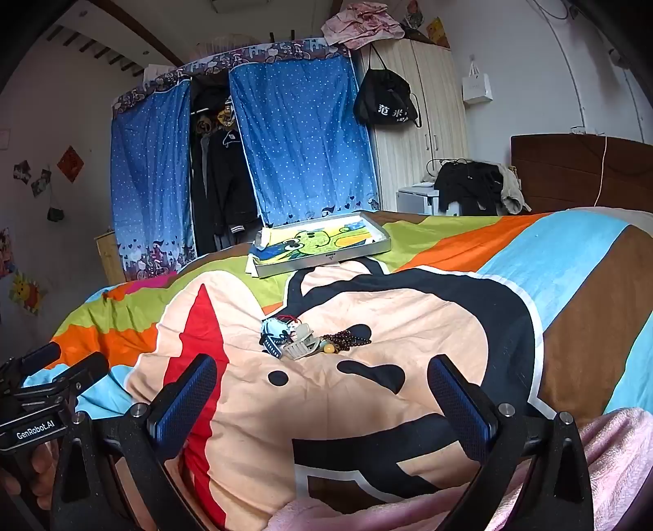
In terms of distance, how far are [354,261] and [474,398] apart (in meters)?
0.567

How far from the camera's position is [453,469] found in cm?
17.3

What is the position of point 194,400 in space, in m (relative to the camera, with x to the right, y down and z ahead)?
(-0.051, 0.046, 0.083)

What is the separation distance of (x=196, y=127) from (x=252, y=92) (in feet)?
1.251

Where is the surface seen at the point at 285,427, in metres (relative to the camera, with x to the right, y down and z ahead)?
(-0.044, 0.169, 0.260)

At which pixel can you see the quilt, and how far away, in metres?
(408, 327), 0.404 metres

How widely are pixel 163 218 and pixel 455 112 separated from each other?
1940 mm

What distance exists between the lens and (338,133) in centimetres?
114.5

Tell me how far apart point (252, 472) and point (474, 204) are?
115.9 cm

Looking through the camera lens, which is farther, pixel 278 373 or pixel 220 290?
pixel 220 290

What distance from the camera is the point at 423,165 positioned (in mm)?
1288

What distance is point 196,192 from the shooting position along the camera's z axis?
1203 mm

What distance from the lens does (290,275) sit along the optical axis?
1.955 ft

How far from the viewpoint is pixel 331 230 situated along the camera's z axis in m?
0.782

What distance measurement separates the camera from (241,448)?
0.738 feet

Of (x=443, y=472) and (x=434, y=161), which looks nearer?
(x=443, y=472)

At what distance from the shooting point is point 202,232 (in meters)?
1.293

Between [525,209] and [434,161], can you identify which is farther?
[434,161]
